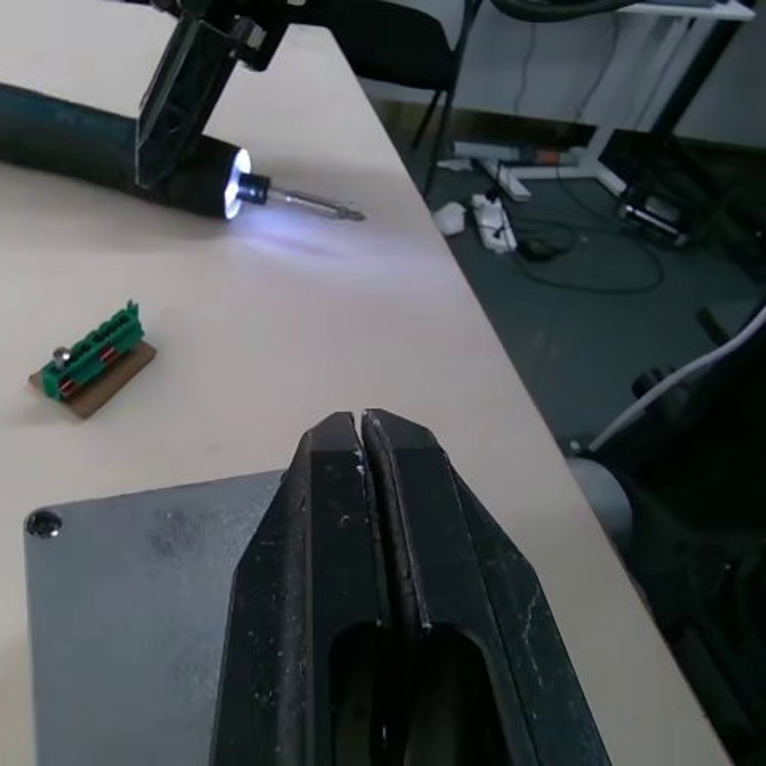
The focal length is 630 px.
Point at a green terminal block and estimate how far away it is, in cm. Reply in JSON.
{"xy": [77, 366], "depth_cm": 22.7}
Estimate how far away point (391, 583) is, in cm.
6.4
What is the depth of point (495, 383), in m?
0.288
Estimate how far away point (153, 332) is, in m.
0.269
